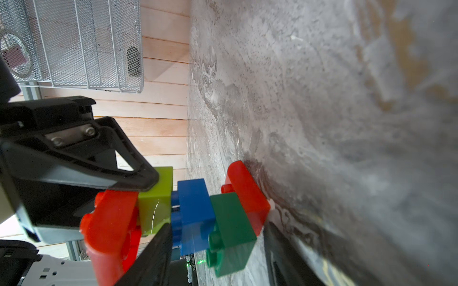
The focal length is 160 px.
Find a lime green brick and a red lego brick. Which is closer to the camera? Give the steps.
Lime green brick: at (155, 207), depth ≈ 9.5 cm
Red lego brick: at (240, 183), depth ≈ 11.8 cm
Compare the depths: 9.5 < 11.8
Answer: lime green brick
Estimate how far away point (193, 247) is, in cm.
9.0
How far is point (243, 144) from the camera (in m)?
0.142
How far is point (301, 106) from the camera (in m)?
0.078
